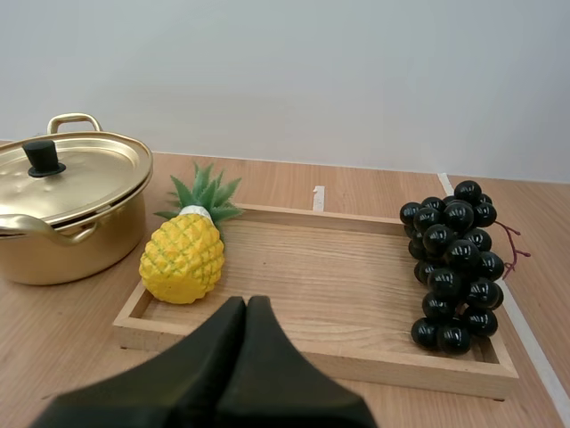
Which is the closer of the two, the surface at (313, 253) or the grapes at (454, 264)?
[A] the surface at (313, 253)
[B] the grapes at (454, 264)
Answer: B
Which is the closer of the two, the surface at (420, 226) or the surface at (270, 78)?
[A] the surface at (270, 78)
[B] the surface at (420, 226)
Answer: B
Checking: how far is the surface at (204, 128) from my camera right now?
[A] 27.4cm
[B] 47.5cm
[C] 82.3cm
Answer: B
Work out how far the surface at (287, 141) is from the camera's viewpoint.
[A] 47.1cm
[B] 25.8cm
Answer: A
